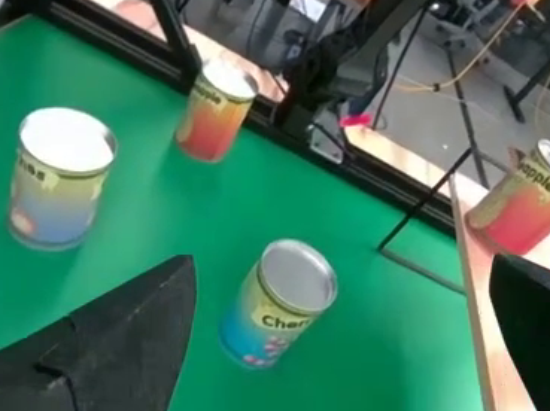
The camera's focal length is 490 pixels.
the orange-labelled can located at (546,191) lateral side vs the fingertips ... right
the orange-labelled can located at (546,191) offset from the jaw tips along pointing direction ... 29.2 centimeters
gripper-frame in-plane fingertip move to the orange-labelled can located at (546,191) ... right by 19.3 centimeters, down by 7.8 centimeters
